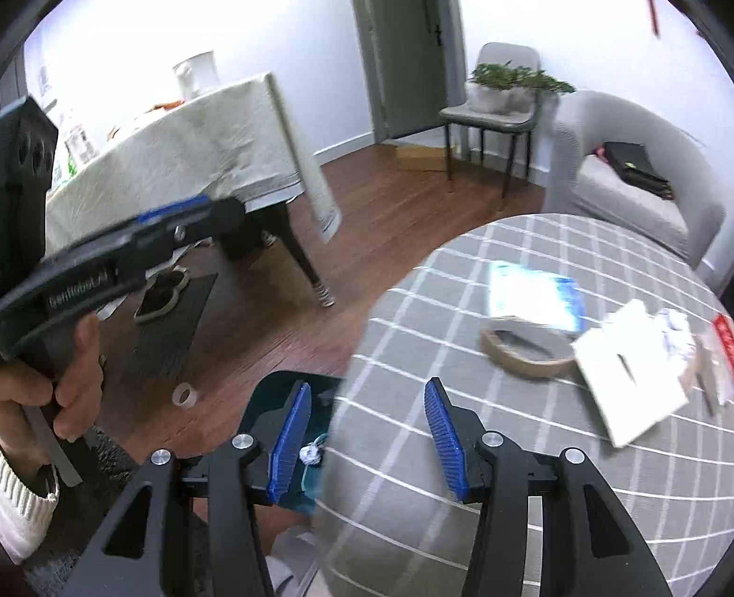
Quick one: depth of the small white crumpled wad located at (311,454)? Reply in plain English.
From the lens, the small white crumpled wad located at (311,454) is about 23.7 inches away.

Quick one: depth of point (169,306)? Reply in plain English.
From the lens, point (169,306) is about 42.2 inches away.

Quick one: depth of the bin located at (278,392)? Reply in plain English.
From the lens, the bin located at (278,392) is about 19.8 inches away.

Quick one: depth of point (459,392)? Reply in plain English.
From the lens, point (459,392) is about 6.5 inches away.

Quick one: depth of point (270,406)? Reply in plain English.
From the lens, point (270,406) is about 19.4 inches away.

Quick one: depth of point (543,248)? Reply in plain English.
From the lens, point (543,248) is about 9.6 inches away.

Depth reading at point (358,373)? Reply in plain English.
The distance from the camera to point (358,373) is 7.4 inches.

